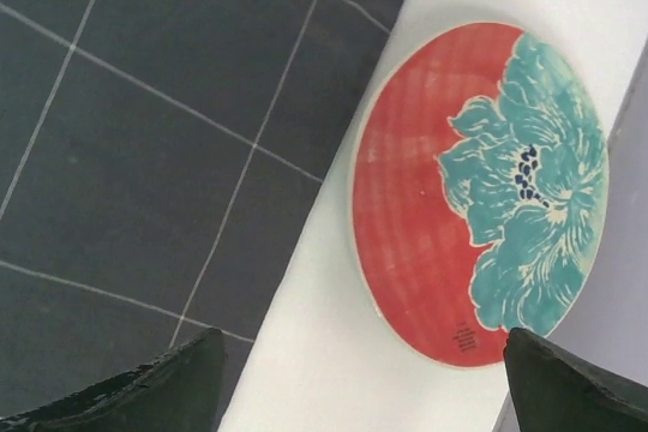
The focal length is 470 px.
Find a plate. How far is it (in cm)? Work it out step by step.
Position in the image: (479, 179)
Endpoints: (479, 23), (479, 365)
Size in the image = 365 - 23 = 342 px
Physical size ≈ 20.9 cm
Distance from the camera = focal length × physical size / size in the image = 470 × 20.9 / 342 = 28.7 cm
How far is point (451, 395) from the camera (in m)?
0.340
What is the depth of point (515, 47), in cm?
28.6
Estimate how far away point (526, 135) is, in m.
0.318
